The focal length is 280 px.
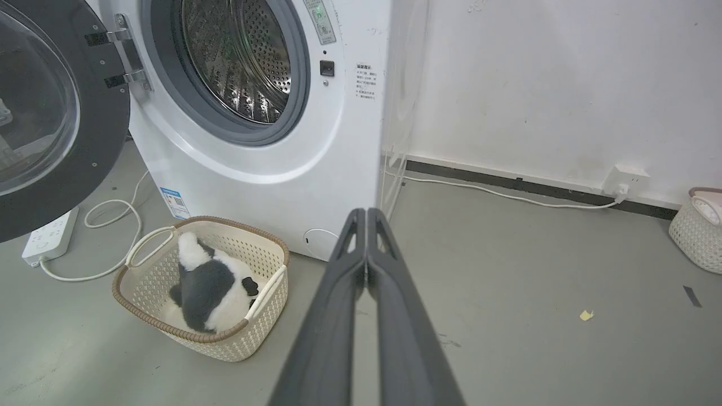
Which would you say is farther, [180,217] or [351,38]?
[180,217]

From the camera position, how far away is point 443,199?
37.62 inches

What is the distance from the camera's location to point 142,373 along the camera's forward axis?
51.5 centimetres

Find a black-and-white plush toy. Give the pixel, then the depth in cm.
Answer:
[208, 281], 53.9 cm

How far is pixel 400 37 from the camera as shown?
1.389 ft

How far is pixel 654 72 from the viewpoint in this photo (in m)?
0.677

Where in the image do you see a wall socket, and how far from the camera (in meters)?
(625, 180), 0.815 meters

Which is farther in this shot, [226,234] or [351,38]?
[226,234]

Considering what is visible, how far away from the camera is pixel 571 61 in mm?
726

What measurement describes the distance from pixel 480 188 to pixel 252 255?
78.6 cm

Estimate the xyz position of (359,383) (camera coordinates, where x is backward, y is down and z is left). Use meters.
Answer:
(-0.504, 0.338, 0.000)

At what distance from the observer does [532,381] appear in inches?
20.42

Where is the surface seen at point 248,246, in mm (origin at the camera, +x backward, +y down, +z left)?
(-638, 107, 254)

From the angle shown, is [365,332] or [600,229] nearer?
[365,332]

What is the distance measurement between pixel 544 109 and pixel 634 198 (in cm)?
42.4

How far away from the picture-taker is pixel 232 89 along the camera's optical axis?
0.644 metres

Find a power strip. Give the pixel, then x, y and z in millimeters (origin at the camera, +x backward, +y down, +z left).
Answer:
(48, 237), at (-750, 108, 886)

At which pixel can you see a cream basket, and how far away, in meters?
(270,281), 0.483 meters

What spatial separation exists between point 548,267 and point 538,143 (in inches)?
15.49

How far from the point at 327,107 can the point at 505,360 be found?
1.962ft

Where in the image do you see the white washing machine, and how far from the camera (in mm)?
(270, 168), 585 mm

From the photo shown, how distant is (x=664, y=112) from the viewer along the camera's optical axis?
71.6 centimetres
